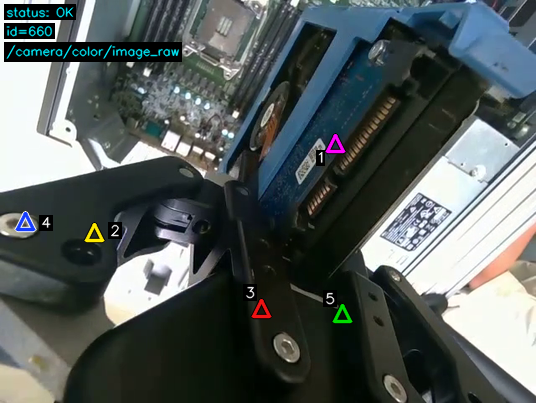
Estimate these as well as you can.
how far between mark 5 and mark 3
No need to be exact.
3 centimetres
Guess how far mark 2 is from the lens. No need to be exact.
7 centimetres
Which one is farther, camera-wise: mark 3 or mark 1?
mark 1
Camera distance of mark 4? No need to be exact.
7 centimetres
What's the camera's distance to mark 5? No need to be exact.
10 centimetres
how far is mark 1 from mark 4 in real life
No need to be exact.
8 centimetres
